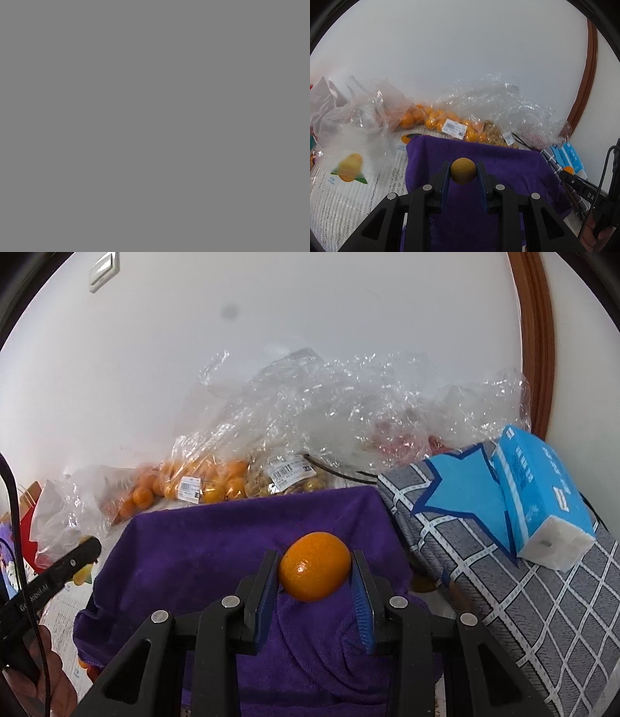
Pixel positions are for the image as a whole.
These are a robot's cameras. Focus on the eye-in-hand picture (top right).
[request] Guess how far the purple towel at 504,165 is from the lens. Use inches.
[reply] 10.4 inches from the camera.
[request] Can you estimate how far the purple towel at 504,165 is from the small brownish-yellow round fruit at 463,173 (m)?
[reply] Around 0.189 metres.
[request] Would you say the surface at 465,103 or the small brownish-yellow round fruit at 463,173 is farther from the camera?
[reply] The surface at 465,103 sits farther back.
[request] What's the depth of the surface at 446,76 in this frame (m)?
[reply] Its depth is about 0.319 metres.
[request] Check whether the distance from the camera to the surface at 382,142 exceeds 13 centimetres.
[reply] yes
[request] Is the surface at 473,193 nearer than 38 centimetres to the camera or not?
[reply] yes
